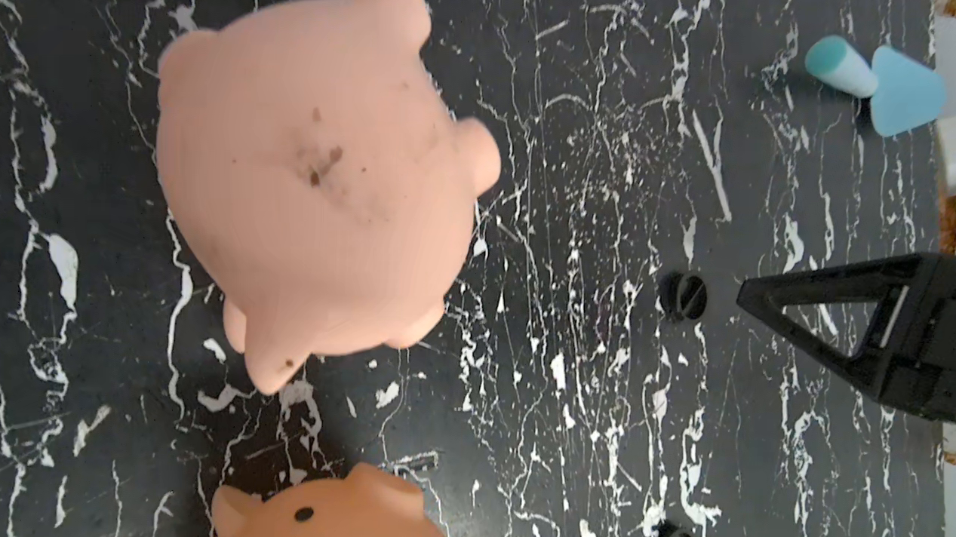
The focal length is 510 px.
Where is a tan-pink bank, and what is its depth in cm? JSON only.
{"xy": [321, 173], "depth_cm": 14.1}
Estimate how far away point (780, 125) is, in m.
0.392
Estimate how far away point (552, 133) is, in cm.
29.7
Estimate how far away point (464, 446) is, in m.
0.278
